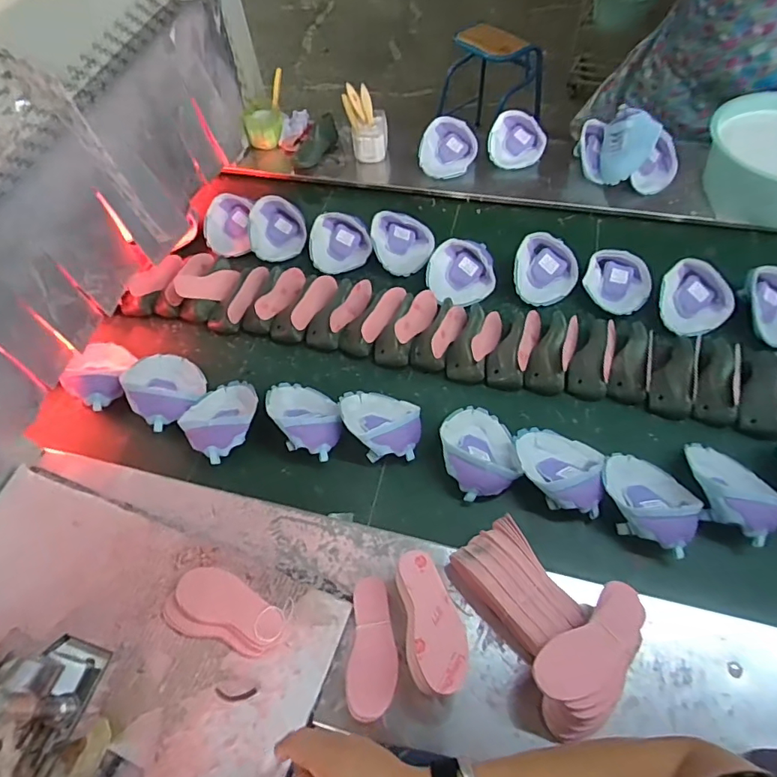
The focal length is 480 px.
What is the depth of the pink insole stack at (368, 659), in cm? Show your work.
Endpoints: (371, 577), (371, 722)
Actual size ≈ 18.2 cm
Apparent size = 722 − 577 = 145 px
Depth = focal length × actual size / apparent size = 480 × 18.2 / 145 = 60.2 cm
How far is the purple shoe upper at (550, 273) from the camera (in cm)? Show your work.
Endpoints: (544, 232), (544, 307)
Actual size ≈ 14.5 cm
Apparent size = 307 − 232 = 75 px
Depth = focal length × actual size / apparent size = 480 × 14.5 / 75 = 92.8 cm
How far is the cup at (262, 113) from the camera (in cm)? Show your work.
Endpoints: (276, 68), (276, 148)
Actual size ≈ 20.1 cm
Apparent size = 148 − 68 = 80 px
Depth = focal length × actual size / apparent size = 480 × 20.1 / 80 = 120.6 cm
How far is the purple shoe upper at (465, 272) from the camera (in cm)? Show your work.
Endpoints: (425, 272), (494, 272)
Actual size ≈ 13.6 cm
Apparent size = 494 − 425 = 69 px
Depth = focal length × actual size / apparent size = 480 × 13.6 / 69 = 94.6 cm
